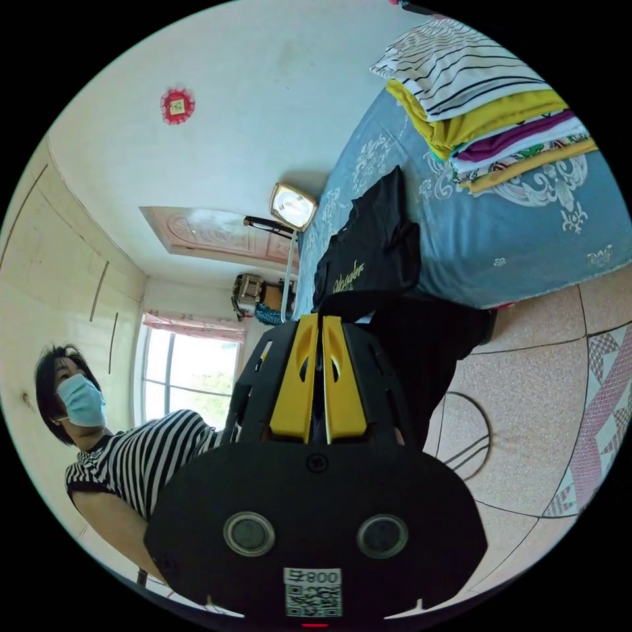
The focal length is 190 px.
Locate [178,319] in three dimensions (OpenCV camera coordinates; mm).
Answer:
(-3018, -46, 3272)

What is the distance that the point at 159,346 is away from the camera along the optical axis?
335.2cm

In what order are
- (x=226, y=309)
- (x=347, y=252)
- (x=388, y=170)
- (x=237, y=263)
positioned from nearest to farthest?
1. (x=388, y=170)
2. (x=347, y=252)
3. (x=237, y=263)
4. (x=226, y=309)

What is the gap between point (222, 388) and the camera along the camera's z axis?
367.1 cm

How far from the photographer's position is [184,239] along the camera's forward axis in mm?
2235

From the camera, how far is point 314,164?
3.608ft

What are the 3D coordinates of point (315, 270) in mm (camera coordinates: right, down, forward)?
(-29, -338, 1201)

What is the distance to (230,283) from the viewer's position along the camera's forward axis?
139.00 inches

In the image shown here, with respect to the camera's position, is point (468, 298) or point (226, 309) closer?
point (468, 298)

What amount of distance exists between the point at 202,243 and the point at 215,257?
33.5 centimetres

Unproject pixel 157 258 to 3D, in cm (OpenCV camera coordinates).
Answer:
(-296.6, -115.9, 249.3)

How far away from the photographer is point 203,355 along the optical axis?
3629mm

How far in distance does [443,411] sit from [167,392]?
16.585 feet

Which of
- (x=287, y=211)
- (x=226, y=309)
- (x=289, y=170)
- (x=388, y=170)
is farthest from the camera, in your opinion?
(x=226, y=309)

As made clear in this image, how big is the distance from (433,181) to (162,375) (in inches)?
204.94

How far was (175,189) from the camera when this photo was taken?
120.3cm

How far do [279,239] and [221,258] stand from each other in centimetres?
114.8

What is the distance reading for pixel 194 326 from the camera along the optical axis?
3421 mm

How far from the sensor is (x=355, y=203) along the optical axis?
2.141 feet

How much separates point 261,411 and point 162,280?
191.01 inches

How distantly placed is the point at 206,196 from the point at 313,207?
3.642 feet

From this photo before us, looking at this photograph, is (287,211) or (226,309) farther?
(226,309)

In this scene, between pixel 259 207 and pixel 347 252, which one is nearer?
pixel 347 252
